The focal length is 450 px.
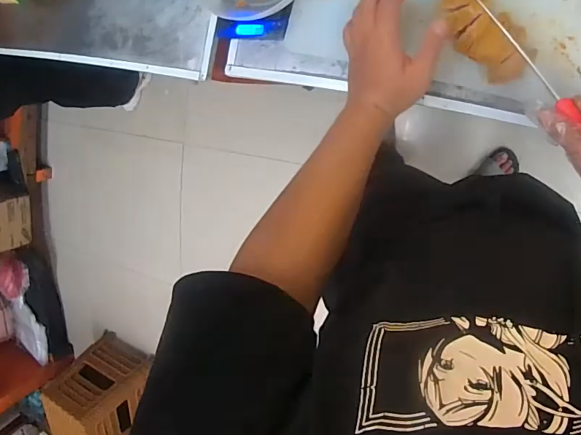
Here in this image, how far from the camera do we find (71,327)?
219.4 cm

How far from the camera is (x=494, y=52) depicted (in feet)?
1.47

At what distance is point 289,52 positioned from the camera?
0.57 m

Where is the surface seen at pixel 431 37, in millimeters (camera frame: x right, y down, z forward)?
(135, -180, 409)

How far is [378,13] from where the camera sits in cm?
42.7

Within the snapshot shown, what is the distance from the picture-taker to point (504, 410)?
199 mm

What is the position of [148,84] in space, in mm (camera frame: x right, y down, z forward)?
(-566, -484, 1623)

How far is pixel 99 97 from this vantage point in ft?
4.91

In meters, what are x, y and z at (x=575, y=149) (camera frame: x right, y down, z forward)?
(0.265, -0.063, 0.359)

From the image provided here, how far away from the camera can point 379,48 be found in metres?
0.43

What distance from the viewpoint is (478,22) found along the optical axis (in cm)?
44.7

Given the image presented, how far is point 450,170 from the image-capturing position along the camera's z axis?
4.342 feet
